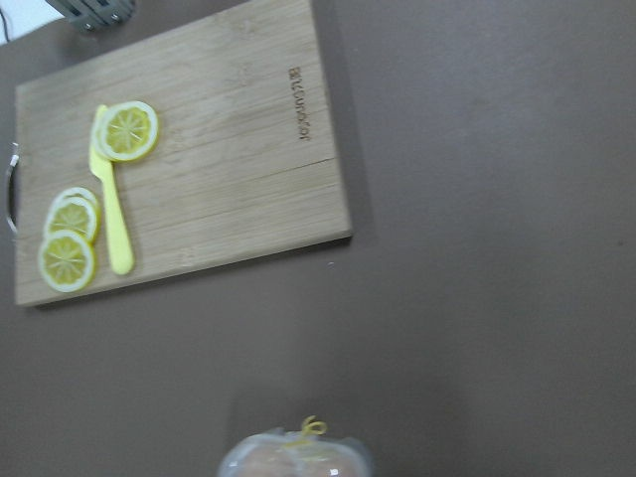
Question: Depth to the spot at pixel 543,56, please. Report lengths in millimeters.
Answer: 362

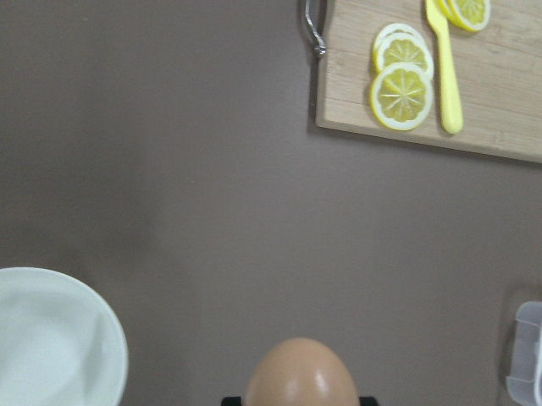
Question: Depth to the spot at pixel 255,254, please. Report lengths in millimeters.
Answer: 309

